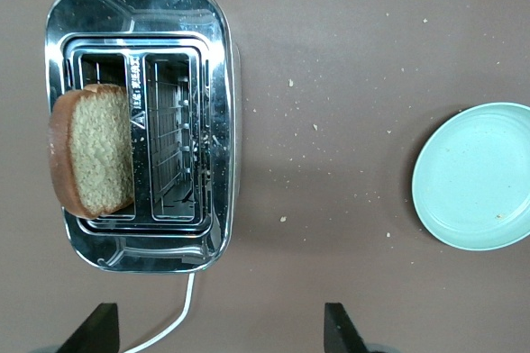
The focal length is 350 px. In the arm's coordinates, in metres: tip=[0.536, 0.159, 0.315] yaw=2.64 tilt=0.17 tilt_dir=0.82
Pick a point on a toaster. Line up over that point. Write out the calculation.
Toaster: pixel (152, 37)
Spot straight below the gripper: (246, 166)
Error right in the image ≈ -0.063 m
Error up in the image ≈ 0.142 m
Image right, in the arm's axes = (cos(yaw), sin(yaw)) = (cos(2.64), sin(2.64)) = (-0.877, 0.481)
Image up, in the arm's axes = (-sin(yaw), cos(yaw)) = (-0.481, -0.877)
Move = error right * image right + error up * image up = -0.063 * (-0.877, 0.481) + 0.142 * (-0.481, -0.877) = (-0.013, -0.155) m
Goal = tip + move = (0.536, 0.159) + (-0.013, -0.155) = (0.523, 0.004) m
Distance to move = sqrt((-0.013)^2 + (-0.155)^2) = 0.156 m
Lined up before moving (within 0.02 m)? 0.156 >= 0.02, so no
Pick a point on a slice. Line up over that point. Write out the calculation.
Slice: pixel (90, 142)
Spot straight below the gripper: (246, 166)
Error right in the image ≈ -0.109 m
Error up in the image ≈ 0.066 m
Image right, in the arm's axes = (cos(yaw), sin(yaw)) = (cos(2.64), sin(2.64)) = (-0.877, 0.481)
Image up, in the arm's axes = (-sin(yaw), cos(yaw)) = (-0.481, -0.877)
Move = error right * image right + error up * image up = -0.109 * (-0.877, 0.481) + 0.066 * (-0.481, -0.877) = (0.064, -0.110) m
Goal = tip + move = (0.536, 0.159) + (0.064, -0.110) = (0.600, 0.049) m
Distance to move = sqrt(0.064^2 + (-0.110)^2) = 0.127 m
Lined up before moving (within 0.02 m)? 0.127 >= 0.02, so no
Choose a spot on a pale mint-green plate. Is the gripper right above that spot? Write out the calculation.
Pale mint-green plate: pixel (470, 181)
Spot straight below the gripper: (246, 166)
Error right in the image ≈ 0.303 m
Error up in the image ≈ -0.025 m
Image right, in the arm's axes = (cos(yaw), sin(yaw)) = (cos(2.64), sin(2.64)) = (-0.877, 0.481)
Image up, in the arm's axes = (-sin(yaw), cos(yaw)) = (-0.481, -0.877)
Move = error right * image right + error up * image up = 0.303 * (-0.877, 0.481) + (-0.025) * (-0.481, -0.877) = (-0.254, 0.168) m
Goal = tip + move = (0.536, 0.159) + (-0.254, 0.168) = (0.282, 0.327) m
Distance to move = sqrt((-0.254)^2 + 0.168^2) = 0.305 m
Lined up (within 0.02 m)? 0.305 >= 0.02, so no
